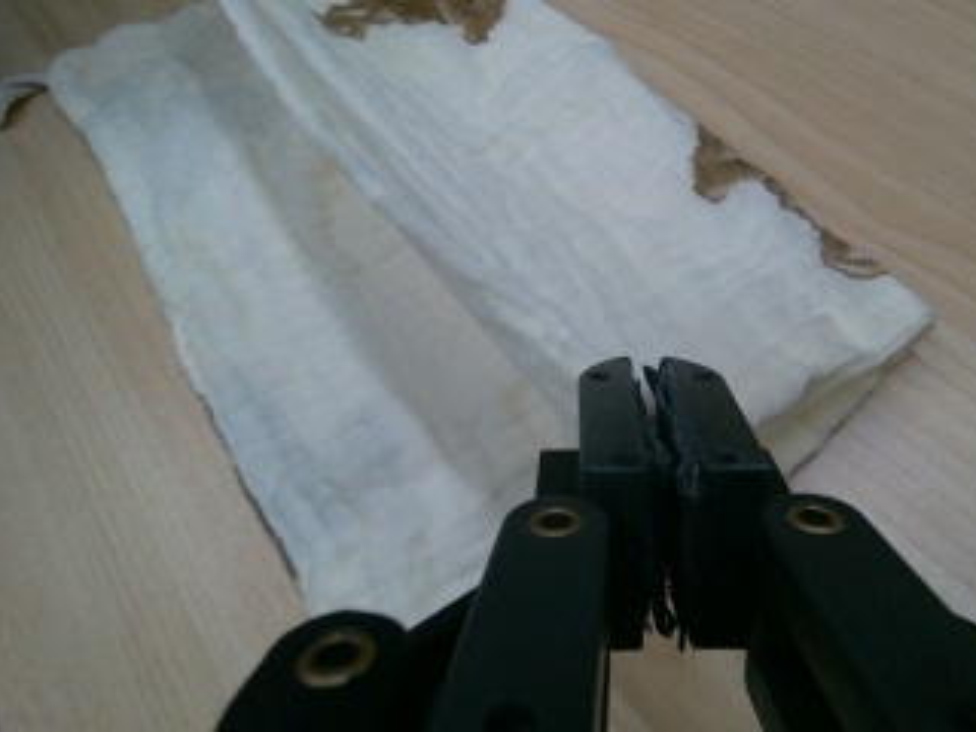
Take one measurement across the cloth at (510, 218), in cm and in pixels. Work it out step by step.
Actual size: about 16.2 cm
Opposite edges: (189, 374), (694, 130)
Size in pixels = sqrt((694 - 189)^2 + (374 - 130)^2) = 561 px
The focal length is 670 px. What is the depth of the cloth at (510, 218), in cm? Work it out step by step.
Distance from the camera = focal length * actual size / size in pixels = 670 * 16.2 / 561 = 19.3 cm
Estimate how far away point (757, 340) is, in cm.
16.8
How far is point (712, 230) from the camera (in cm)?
18.6
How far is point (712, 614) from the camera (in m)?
0.075
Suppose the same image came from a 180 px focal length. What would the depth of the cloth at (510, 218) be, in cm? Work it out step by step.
Distance from the camera = focal length * actual size / size in pixels = 180 * 16.2 / 561 = 5.2 cm
